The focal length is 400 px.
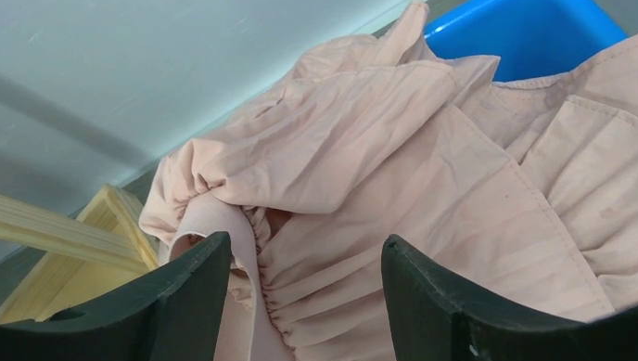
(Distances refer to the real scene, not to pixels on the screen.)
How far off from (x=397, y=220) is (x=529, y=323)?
0.167m

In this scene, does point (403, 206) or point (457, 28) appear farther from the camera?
point (457, 28)

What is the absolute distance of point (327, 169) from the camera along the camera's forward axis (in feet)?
0.694

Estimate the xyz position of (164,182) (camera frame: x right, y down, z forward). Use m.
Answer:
(-0.077, 0.001, 0.197)

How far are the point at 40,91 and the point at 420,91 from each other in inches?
16.54

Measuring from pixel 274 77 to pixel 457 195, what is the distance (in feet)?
1.226

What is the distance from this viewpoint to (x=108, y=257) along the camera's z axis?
16.35 inches

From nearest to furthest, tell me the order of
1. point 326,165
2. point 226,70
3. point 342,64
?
point 326,165, point 342,64, point 226,70

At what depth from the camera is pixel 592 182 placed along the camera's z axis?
0.796ft

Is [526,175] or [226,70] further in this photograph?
[226,70]

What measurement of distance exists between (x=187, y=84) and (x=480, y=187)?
15.32 inches

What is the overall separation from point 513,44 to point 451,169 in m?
0.174

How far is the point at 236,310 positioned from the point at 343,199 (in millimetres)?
87

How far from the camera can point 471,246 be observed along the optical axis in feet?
0.815

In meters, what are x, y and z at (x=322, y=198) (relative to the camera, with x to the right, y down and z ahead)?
(0.002, 0.009, 0.204)

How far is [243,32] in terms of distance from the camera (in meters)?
0.476

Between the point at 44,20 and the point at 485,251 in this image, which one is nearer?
the point at 485,251

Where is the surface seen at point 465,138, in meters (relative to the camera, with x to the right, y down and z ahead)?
(0.095, -0.027, 0.262)

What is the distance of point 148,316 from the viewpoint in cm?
7.6

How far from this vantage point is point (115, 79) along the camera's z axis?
18.18 inches

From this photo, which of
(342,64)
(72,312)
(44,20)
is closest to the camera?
(72,312)

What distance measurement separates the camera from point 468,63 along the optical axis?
0.995ft

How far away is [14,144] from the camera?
480 millimetres
